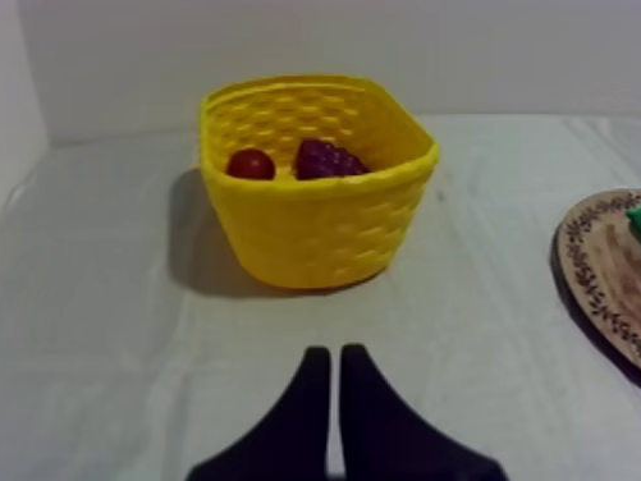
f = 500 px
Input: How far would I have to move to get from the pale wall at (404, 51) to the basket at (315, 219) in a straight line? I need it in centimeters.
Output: 41.2
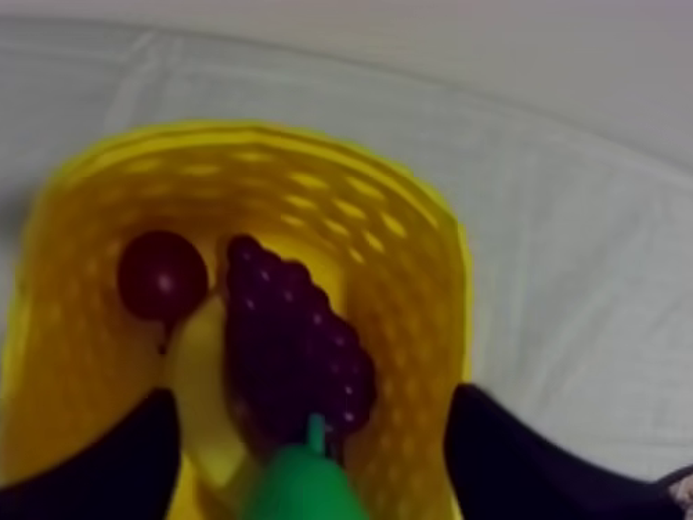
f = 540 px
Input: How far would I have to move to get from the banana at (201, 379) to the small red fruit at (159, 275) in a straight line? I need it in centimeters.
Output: 6.1
